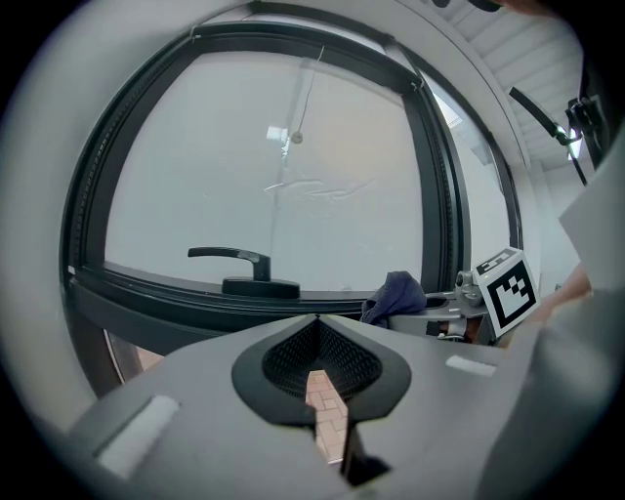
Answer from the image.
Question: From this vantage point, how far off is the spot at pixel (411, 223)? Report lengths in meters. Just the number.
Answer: 0.340

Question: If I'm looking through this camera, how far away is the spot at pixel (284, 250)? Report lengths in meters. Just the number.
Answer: 0.256

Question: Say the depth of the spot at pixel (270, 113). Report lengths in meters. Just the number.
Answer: 0.254

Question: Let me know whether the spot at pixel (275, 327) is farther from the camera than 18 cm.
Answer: No

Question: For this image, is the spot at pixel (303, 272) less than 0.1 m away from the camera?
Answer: No

